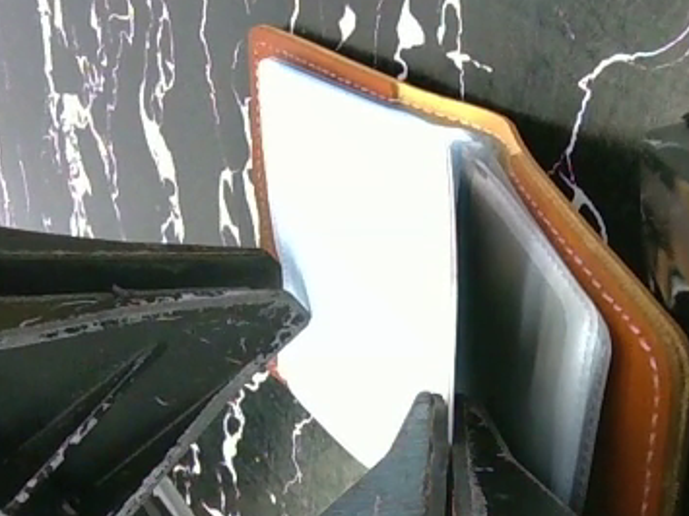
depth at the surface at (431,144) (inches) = 5.8
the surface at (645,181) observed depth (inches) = 4.5
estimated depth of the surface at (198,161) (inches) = 10.0
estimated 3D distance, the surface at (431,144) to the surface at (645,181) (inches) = 1.8
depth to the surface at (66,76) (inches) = 13.1
